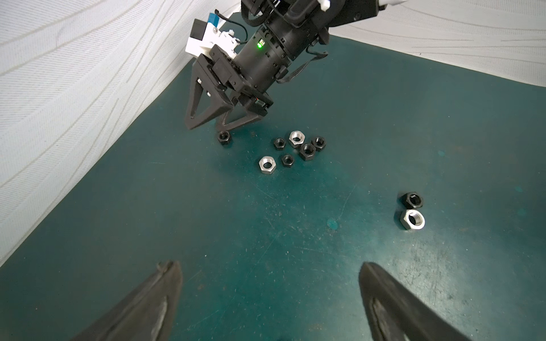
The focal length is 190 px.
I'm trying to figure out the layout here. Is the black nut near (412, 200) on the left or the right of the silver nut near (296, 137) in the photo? right
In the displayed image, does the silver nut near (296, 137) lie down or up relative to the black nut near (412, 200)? up
